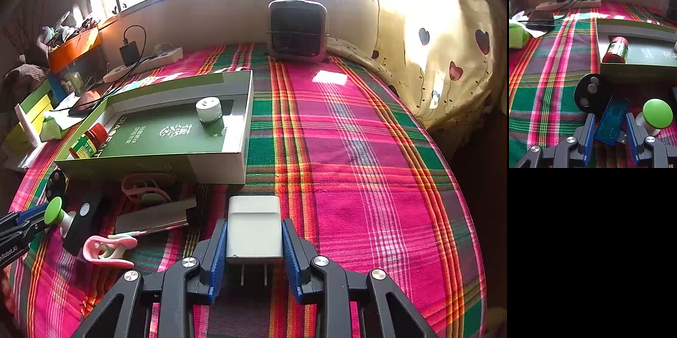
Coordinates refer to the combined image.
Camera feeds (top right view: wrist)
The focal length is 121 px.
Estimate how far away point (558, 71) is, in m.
0.17
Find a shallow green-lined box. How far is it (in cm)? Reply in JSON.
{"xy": [658, 70], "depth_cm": 14.7}
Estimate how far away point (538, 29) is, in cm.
22.2
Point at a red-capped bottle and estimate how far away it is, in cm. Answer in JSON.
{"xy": [616, 49], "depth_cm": 15.5}
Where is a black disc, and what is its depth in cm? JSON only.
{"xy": [590, 93], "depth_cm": 12.5}
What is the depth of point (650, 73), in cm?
15.0
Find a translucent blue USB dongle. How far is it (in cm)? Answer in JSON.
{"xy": [612, 121], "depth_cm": 11.1}
